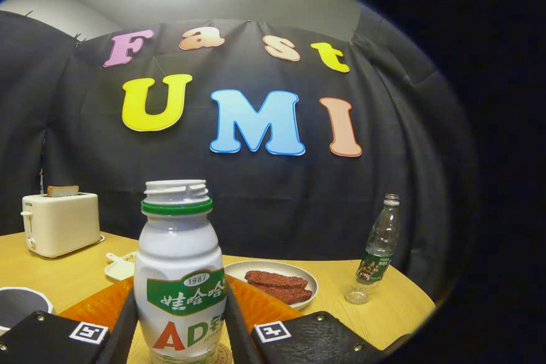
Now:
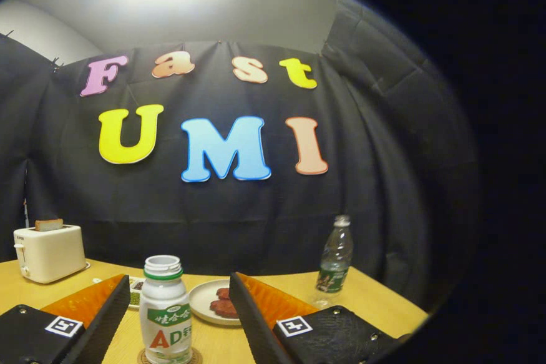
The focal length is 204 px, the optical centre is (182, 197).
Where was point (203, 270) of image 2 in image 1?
[229, 250]
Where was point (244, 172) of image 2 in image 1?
[277, 146]
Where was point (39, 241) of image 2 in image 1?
[48, 208]
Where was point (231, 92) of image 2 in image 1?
[263, 67]
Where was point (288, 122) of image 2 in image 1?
[322, 101]
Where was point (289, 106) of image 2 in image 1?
[323, 86]
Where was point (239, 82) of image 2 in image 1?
[271, 58]
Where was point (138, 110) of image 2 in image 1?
[165, 79]
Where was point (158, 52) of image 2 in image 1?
[186, 27]
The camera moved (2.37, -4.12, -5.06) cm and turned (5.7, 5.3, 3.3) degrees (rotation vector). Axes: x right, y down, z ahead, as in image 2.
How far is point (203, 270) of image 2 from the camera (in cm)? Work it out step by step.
Match in image 1: (229, 250)
Lens distortion: too large to triangulate
Estimated depth ≈ 69.9 cm
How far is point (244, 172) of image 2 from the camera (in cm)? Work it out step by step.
Match in image 1: (277, 146)
Lens distortion: too large to triangulate
Estimated depth ≈ 69.2 cm
